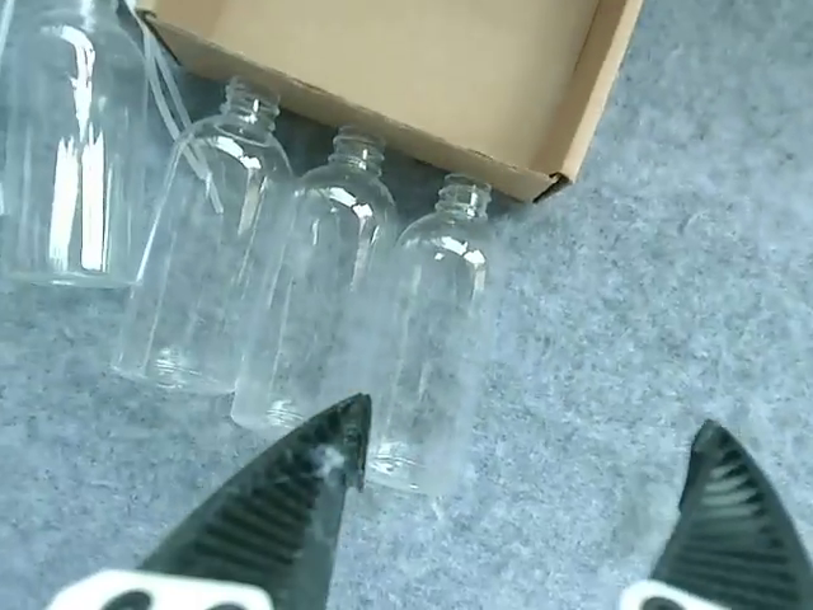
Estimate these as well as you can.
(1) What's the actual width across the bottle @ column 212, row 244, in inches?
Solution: 1.8 in.
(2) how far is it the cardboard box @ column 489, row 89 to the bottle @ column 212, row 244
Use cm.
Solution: 12.5 cm.
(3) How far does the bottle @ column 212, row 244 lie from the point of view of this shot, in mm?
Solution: 222 mm.
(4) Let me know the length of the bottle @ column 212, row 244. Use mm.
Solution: 114 mm.
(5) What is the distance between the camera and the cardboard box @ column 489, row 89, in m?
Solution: 0.230 m.
